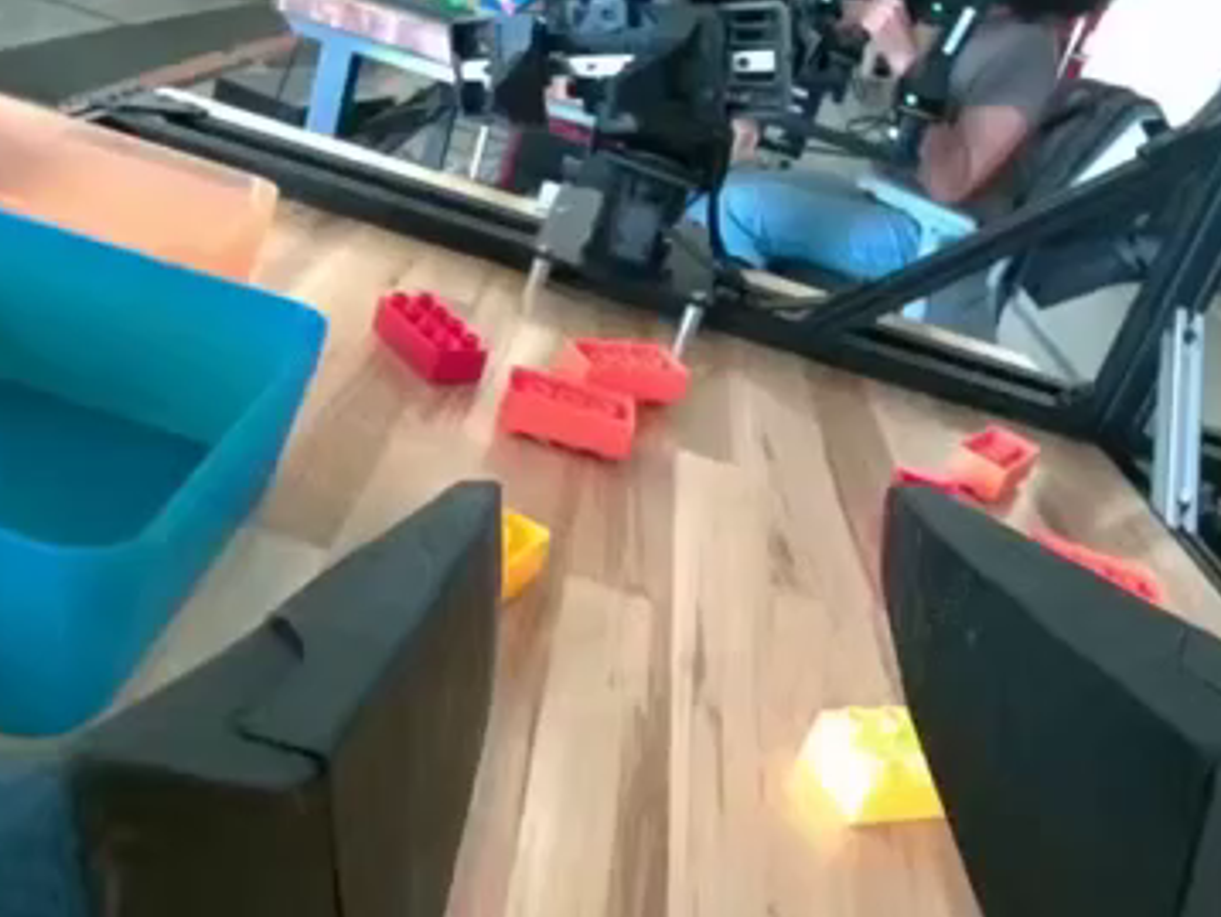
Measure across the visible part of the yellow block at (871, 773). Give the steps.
True size ≈ 3.7 cm
Opposite edges: (865, 705), (876, 824)
Size in pixels = √((876 - 865)² + (824 - 705)²) = 120 px
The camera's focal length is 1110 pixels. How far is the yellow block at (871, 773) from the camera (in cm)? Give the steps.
Depth = focal length · true size / size in pixels = 1110 · 3.7 / 120 = 34.2 cm
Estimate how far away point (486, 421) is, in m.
0.540
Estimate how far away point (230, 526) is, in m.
0.373
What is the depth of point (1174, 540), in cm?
66.1
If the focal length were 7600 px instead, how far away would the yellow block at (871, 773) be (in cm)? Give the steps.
Depth = focal length · true size / size in pixels = 7600 · 3.7 / 120 = 234.3 cm
